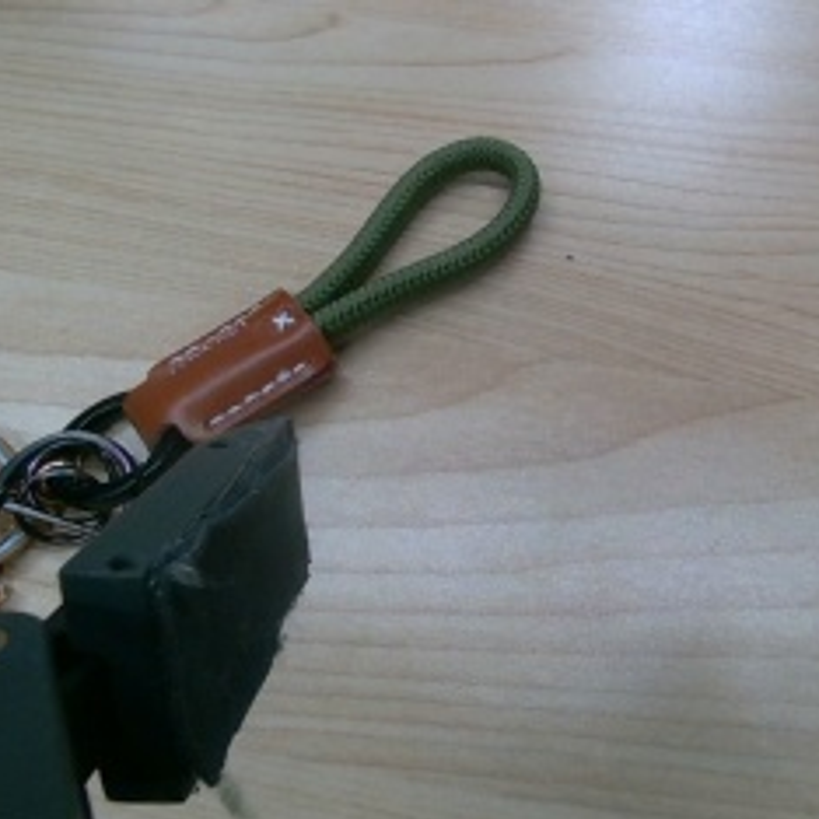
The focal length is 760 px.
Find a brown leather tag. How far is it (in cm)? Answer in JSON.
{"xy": [257, 358], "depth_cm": 14.8}
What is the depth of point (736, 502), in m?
0.15
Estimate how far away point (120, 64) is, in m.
0.20
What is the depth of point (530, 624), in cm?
14.1
